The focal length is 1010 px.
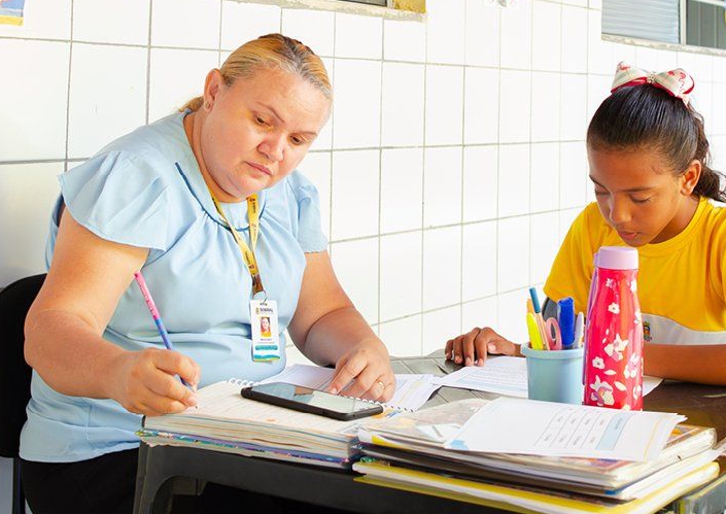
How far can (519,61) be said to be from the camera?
3520mm

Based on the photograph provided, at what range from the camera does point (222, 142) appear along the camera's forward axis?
1755mm

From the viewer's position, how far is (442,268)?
3.26m

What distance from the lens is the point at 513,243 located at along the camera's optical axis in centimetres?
360

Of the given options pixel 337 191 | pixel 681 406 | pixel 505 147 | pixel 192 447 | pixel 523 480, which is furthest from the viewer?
pixel 505 147

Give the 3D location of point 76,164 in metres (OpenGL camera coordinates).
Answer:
(-0.60, 0.20, -2.13)

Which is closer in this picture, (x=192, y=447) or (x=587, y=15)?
(x=192, y=447)

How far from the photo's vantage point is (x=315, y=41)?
2.68 metres

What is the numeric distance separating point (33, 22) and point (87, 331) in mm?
826

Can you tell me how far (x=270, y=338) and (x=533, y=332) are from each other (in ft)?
1.84

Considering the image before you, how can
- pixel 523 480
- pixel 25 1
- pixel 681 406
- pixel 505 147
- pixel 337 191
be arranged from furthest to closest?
pixel 505 147, pixel 337 191, pixel 25 1, pixel 681 406, pixel 523 480

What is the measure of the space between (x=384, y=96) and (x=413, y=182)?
30 cm

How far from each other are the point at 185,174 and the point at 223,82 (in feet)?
0.59

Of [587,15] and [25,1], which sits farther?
[587,15]

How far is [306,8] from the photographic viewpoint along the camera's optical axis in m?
2.66

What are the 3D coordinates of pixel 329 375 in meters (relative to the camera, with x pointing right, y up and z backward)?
(-0.06, -0.20, -1.69)

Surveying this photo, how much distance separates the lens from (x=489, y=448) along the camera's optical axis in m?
1.07

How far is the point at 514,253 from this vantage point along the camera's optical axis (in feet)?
11.9

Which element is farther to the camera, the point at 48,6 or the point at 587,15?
the point at 587,15

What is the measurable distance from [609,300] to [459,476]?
0.38m

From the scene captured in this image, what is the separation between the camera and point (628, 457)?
105 centimetres

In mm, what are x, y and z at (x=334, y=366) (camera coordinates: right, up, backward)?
(-55, -209, -1925)

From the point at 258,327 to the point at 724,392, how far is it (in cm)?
80
